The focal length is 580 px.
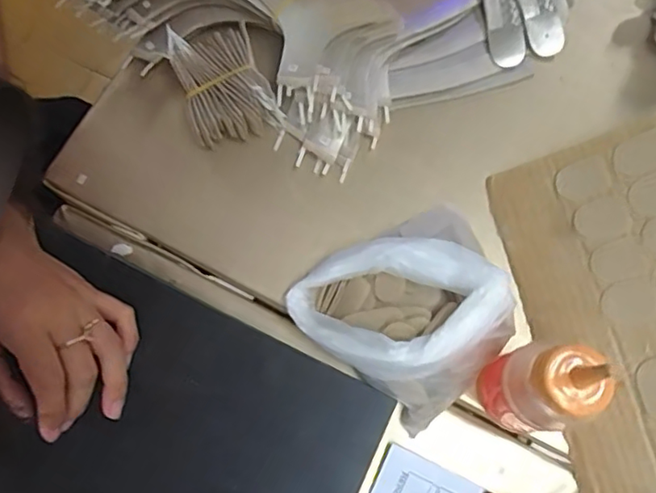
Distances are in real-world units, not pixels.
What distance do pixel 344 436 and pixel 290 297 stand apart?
0.322 feet

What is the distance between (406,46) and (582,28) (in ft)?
0.492

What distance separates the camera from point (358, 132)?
1.451 feet

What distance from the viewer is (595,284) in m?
0.388

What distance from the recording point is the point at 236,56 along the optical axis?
0.444 m

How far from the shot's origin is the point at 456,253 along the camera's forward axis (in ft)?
1.219

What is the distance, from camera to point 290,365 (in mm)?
392

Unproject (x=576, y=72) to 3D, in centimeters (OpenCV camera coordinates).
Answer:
(19.8, -13.8, 46.4)

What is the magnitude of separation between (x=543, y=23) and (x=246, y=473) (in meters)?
0.403

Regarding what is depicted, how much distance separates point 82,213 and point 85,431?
6.46 inches

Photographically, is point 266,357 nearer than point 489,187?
Yes

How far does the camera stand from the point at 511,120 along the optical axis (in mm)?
450

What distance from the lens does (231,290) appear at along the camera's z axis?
16.97 inches

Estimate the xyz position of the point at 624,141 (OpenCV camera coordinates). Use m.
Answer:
(0.198, -0.070, 0.390)

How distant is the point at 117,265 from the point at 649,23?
0.454 metres

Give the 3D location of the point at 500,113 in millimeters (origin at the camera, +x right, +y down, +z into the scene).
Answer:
(134, -103, 452)

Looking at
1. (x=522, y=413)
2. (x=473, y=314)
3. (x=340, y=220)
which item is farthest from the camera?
(x=340, y=220)

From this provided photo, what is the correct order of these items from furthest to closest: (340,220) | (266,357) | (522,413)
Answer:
(340,220), (266,357), (522,413)

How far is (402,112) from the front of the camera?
18.07 inches

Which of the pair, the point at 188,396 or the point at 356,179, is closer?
the point at 188,396

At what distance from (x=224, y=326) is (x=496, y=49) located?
0.987 feet

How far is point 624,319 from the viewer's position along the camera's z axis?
375mm
